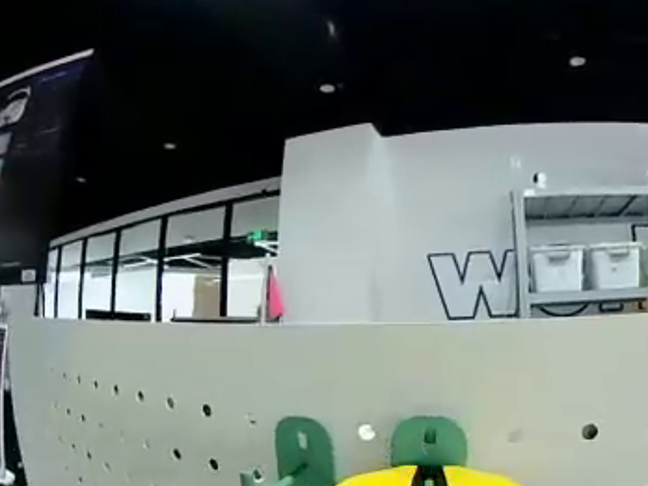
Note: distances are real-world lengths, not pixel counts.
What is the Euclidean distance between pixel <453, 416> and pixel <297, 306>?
2.65 meters
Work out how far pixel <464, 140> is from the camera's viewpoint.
2.70 meters
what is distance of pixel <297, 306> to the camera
2.73 meters
